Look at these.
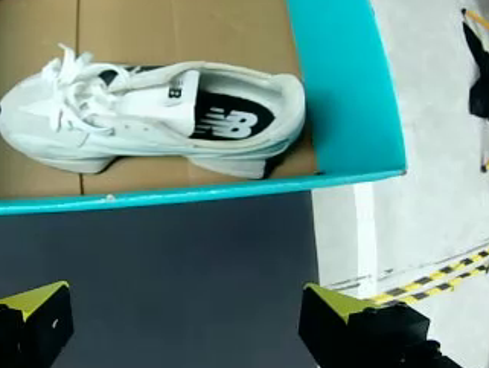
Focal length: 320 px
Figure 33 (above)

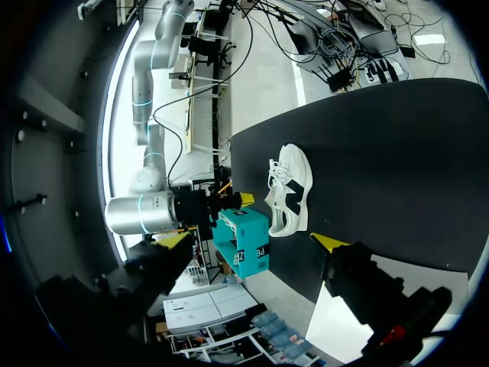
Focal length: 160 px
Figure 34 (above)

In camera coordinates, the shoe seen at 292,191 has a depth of 452 mm.
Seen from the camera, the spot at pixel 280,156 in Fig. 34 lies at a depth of 487 mm.
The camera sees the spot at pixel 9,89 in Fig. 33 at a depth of 284 mm.
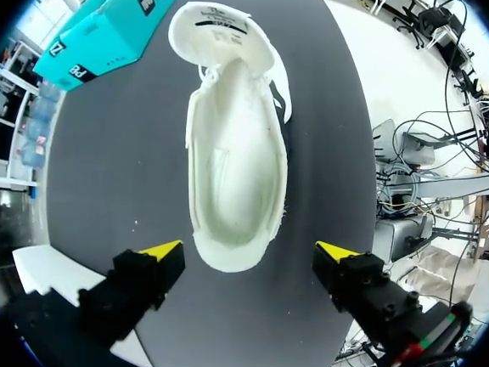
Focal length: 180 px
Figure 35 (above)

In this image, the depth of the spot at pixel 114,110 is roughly 235 mm.
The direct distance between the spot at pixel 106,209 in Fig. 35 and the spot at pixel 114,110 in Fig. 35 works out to 172 mm.
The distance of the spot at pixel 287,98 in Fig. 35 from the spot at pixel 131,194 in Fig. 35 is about 262 mm.
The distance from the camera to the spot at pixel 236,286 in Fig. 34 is 3013 mm.
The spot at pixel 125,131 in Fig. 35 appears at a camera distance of 231 mm.
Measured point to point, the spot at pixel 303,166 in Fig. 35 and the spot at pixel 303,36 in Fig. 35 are 255 mm apart.
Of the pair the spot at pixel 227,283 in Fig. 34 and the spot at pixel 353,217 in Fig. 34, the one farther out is the spot at pixel 227,283 in Fig. 34.
